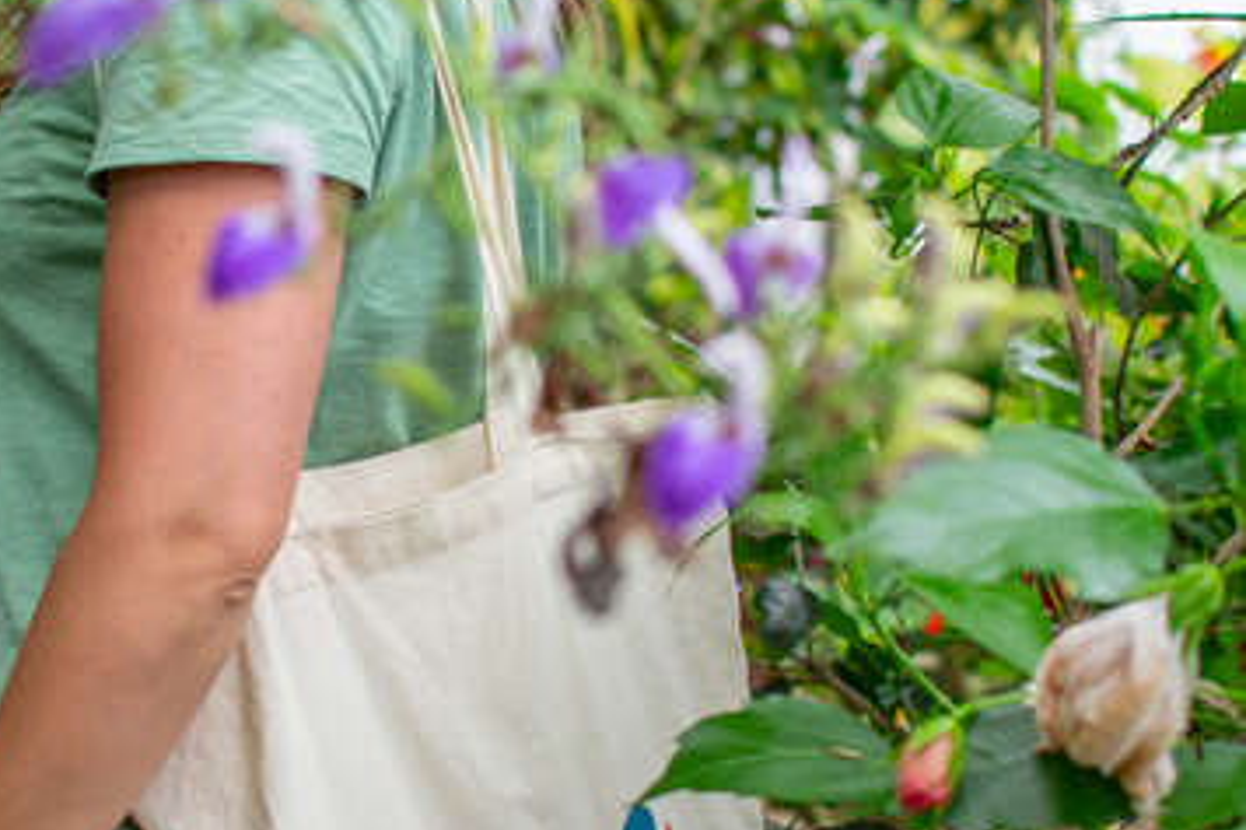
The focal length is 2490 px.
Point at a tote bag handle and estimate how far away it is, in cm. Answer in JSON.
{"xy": [488, 201], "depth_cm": 117.7}
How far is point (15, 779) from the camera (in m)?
1.225
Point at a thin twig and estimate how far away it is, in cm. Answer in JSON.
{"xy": [1051, 218], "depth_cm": 127.3}
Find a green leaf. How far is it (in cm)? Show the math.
Location: (1023, 516)
Edge pixels: (845, 541), (1167, 523)
Size in the image = sqrt((1167 - 845)^2 + (541 - 523)^2) = 323 px
Physical size: about 12.1 cm
Distance from the camera = focal length * physical size / size in the image = 2490 * 12.1 / 323 = 93.3 cm
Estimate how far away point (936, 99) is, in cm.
138.9
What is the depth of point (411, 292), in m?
1.285
